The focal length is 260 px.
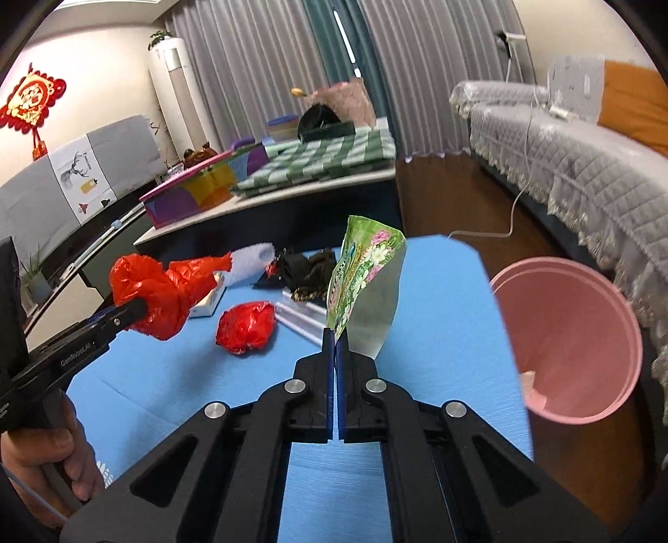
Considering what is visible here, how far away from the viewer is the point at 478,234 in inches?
32.67

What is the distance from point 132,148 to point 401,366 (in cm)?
193.5

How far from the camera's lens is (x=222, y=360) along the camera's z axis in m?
0.261

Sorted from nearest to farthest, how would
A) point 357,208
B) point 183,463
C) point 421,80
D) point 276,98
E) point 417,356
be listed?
point 183,463
point 417,356
point 357,208
point 421,80
point 276,98

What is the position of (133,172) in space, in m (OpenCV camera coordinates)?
(-1.325, -0.672, 1.210)

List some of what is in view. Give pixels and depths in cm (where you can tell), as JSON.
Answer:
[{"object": "red bag", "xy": [163, 293], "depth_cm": 19.2}, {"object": "mat", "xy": [439, 313], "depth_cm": 23.7}, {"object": "pink bin", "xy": [585, 343]}, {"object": "clear tubes", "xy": [301, 318]}, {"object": "green packet", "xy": [359, 272]}]

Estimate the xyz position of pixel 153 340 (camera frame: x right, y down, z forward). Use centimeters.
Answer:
(-28.5, 10.4, 32.4)

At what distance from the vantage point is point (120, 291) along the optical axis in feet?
0.535

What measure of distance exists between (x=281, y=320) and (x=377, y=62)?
2.087m

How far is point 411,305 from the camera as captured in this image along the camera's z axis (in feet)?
0.841

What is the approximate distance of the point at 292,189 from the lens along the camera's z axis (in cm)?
35.1

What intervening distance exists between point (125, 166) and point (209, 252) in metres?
1.477

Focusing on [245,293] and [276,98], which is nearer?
[245,293]

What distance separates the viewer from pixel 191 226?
0.411 metres

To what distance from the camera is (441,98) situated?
5.061 ft

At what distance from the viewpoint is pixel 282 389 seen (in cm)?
7.6

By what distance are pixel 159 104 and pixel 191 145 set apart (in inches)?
23.01

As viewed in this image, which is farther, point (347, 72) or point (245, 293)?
point (347, 72)
